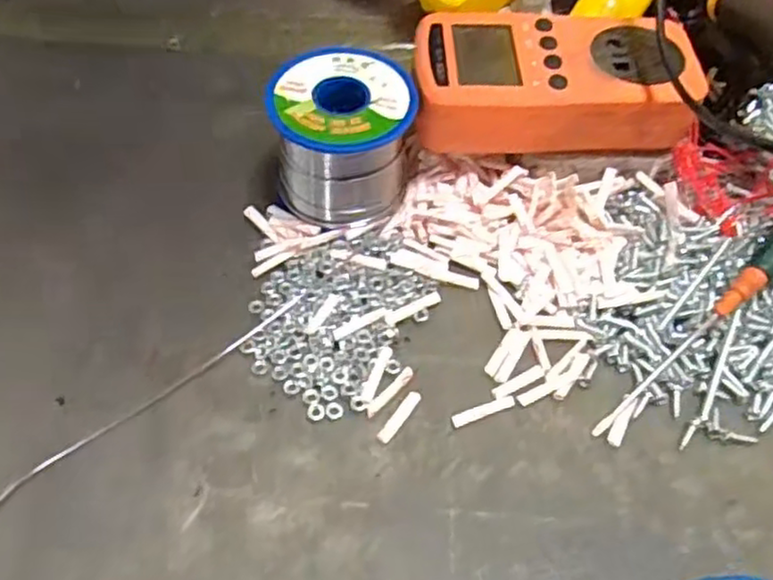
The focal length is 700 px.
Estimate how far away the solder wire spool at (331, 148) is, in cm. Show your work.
Edges: (340, 46), (340, 226)
Actual size ≈ 8.5 cm
Apparent size = 226 - 46 = 180 px
Distance from the camera = focal length * actual size / apparent size = 700 * 8.5 / 180 = 33.1 cm
